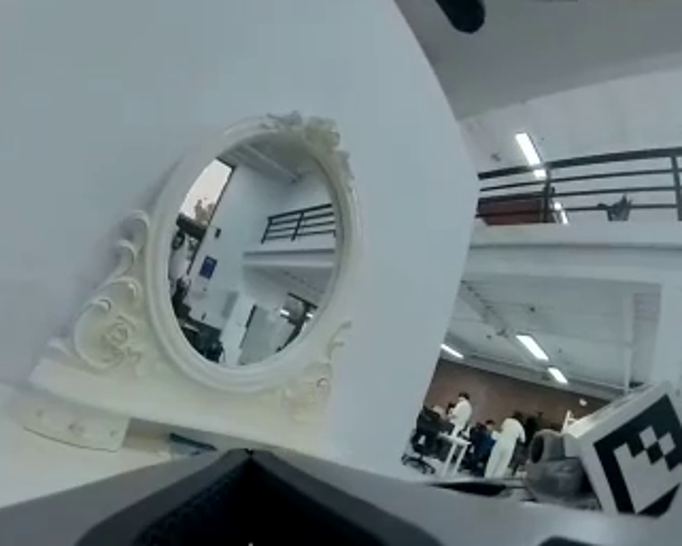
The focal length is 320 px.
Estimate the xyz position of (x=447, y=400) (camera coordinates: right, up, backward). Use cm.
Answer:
(197.7, -223.4, -563.6)

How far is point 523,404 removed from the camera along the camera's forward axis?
17.594 ft

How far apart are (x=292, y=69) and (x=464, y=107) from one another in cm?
454.4

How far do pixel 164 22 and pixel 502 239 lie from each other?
330.1 centimetres

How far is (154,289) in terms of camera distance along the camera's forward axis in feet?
1.75

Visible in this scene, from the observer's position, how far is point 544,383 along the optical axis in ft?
17.31

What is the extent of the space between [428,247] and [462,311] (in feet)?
11.99

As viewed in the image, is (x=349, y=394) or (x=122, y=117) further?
(x=349, y=394)

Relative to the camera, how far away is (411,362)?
113.7 cm

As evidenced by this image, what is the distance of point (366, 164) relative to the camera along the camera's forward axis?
949mm

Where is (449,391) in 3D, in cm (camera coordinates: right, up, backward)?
(202.4, -210.2, -571.5)

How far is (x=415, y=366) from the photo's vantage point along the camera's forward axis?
115.9 cm

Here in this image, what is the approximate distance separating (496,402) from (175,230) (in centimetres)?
641.7

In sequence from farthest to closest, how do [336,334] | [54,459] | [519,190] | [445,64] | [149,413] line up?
[445,64]
[519,190]
[336,334]
[149,413]
[54,459]

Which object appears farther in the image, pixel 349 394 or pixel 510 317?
pixel 510 317

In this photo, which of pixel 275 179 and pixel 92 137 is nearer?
pixel 92 137

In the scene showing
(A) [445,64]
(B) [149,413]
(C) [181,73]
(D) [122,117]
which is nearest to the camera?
(B) [149,413]

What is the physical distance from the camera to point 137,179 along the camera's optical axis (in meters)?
0.54

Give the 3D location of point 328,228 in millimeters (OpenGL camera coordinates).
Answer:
(-32, 122, -882)

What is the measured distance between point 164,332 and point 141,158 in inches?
14.28

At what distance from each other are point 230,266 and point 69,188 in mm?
383

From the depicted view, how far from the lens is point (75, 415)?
34.9cm

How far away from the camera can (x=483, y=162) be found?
203.07 inches
